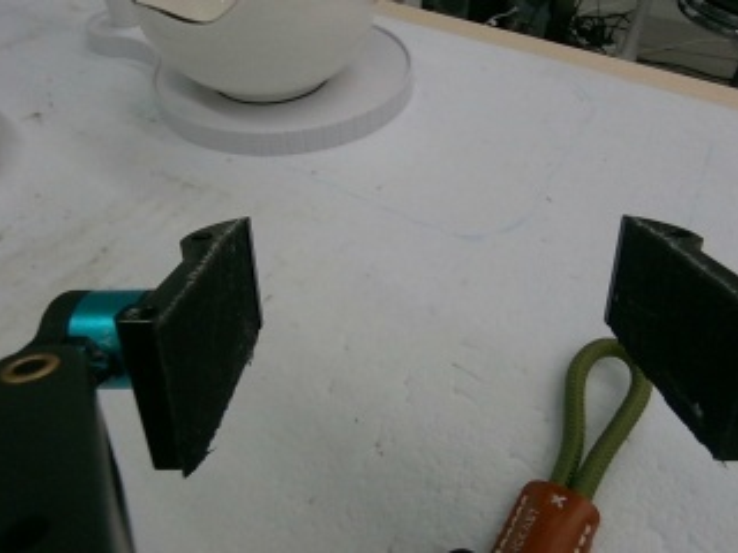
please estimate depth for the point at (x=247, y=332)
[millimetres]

Somewhere near 109 millimetres.

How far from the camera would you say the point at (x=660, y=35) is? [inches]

It's about 73.8 inches away.

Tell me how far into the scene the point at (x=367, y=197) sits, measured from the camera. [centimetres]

It's 26.0 centimetres away.

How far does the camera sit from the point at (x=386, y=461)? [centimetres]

It's roughly 16.8 centimetres from the lens.

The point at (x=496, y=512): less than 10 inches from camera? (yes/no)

yes

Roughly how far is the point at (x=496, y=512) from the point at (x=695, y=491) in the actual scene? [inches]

About 2.6 inches.

